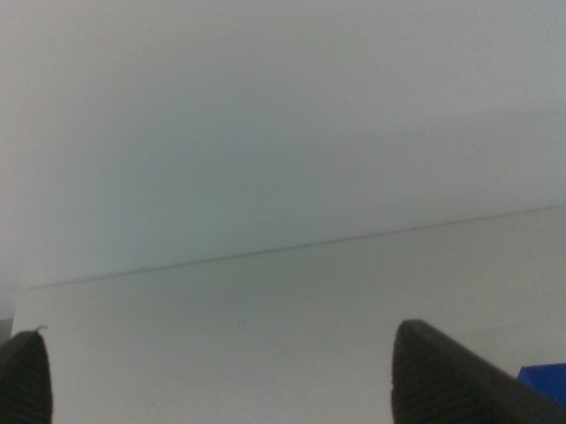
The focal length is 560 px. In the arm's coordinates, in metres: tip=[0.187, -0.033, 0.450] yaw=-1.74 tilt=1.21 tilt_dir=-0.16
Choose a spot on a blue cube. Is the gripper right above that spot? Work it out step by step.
Blue cube: at (562, 383)
Where the gripper would land: below the image
Error right in the image ≈ 0.256 m
Error up in the image ≈ 0.170 m
Image right, in the arm's axes = (cos(yaw), sin(yaw)) = (cos(-1.74), sin(-1.74)) = (-0.168, -0.986)
Image up, in the arm's axes = (-sin(yaw), cos(yaw)) = (0.986, -0.168)
Move = error right × image right + error up × image up = 0.256 × (-0.168, -0.986) + 0.170 × (0.986, -0.168) = (0.125, -0.281) m
Target = tip + move = (0.187, -0.033) + (0.125, -0.281) = (0.312, -0.314) m
Length of the move = √(0.125² + (-0.281)²) = 0.308 m
Lined up (within 0.02 m)? 0.308 ≥ 0.02, so no
